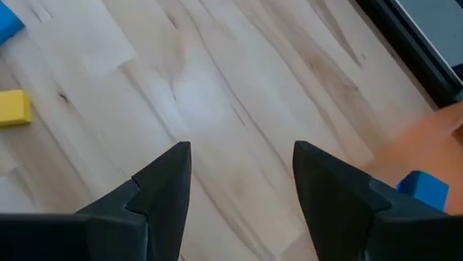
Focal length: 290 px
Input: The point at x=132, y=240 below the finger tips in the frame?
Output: Yes.
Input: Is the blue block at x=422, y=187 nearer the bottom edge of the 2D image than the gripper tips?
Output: Yes.
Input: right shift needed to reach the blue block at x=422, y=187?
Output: Yes
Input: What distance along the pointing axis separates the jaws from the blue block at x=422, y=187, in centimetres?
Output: Approx. 10.9 centimeters.
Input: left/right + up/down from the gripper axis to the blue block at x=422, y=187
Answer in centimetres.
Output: Right 16.6 centimeters, down 9.4 centimeters.
